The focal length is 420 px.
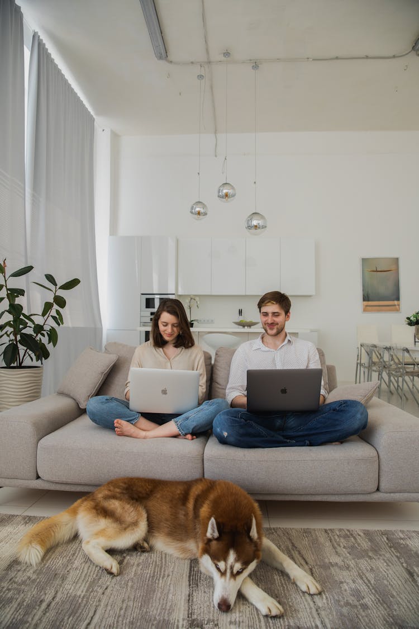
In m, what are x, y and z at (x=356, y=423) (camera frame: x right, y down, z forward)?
(0.68, 0.50, 1.96)

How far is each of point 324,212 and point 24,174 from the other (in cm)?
440

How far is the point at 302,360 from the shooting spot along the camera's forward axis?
248 centimetres

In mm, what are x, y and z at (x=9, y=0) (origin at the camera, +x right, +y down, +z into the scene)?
(-1766, -2768, 3727)

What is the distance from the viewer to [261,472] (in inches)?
73.0

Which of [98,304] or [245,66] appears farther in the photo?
[98,304]

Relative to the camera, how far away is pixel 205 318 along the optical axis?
6586mm

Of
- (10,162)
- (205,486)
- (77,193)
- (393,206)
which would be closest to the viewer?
(205,486)

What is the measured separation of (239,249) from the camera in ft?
20.8

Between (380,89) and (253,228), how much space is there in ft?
8.08

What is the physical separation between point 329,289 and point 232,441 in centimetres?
499

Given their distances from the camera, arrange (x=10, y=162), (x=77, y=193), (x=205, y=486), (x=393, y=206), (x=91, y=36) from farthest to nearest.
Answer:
1. (x=393, y=206)
2. (x=77, y=193)
3. (x=91, y=36)
4. (x=10, y=162)
5. (x=205, y=486)

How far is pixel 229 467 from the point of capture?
1.87 m

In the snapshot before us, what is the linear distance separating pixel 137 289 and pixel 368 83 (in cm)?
402

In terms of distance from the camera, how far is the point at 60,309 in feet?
16.6

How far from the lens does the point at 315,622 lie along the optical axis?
1.25 metres

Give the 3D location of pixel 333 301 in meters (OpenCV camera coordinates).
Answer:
(1.91, -0.21, 6.51)

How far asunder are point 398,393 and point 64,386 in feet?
13.7

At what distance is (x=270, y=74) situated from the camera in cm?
498

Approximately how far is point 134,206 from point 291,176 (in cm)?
251

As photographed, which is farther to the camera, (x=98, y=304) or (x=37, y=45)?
(x=98, y=304)

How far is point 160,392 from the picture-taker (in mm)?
2150

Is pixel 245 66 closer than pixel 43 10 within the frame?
No
